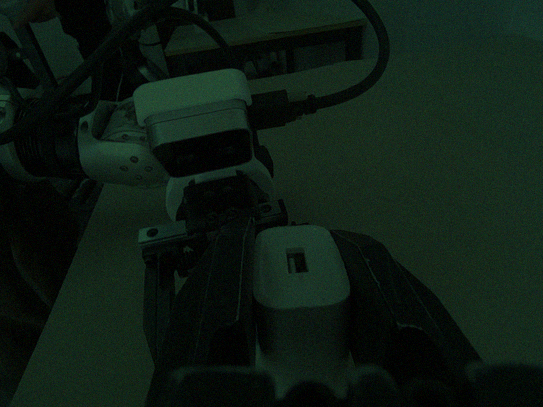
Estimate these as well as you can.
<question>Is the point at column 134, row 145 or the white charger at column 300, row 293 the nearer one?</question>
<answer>The closer one is the white charger at column 300, row 293.</answer>
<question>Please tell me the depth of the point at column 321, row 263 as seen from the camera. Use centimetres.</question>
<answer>Estimated at 8.1 cm.</answer>
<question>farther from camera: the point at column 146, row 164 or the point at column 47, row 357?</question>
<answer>The point at column 146, row 164 is farther.</answer>
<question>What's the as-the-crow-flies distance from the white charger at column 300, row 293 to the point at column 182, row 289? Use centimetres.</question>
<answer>They're about 2.5 cm apart.</answer>
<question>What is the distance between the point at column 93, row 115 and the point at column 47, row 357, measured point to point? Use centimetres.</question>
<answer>I get 15.9 cm.</answer>
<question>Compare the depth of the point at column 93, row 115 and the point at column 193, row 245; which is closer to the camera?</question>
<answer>The point at column 193, row 245 is nearer the lens.</answer>
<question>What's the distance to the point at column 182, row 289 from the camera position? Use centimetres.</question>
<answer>Estimated at 6.5 cm.</answer>
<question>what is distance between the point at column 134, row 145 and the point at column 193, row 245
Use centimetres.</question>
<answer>I'd say 10.6 cm.</answer>
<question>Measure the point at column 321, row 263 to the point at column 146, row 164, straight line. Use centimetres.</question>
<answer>Around 19.3 cm.</answer>
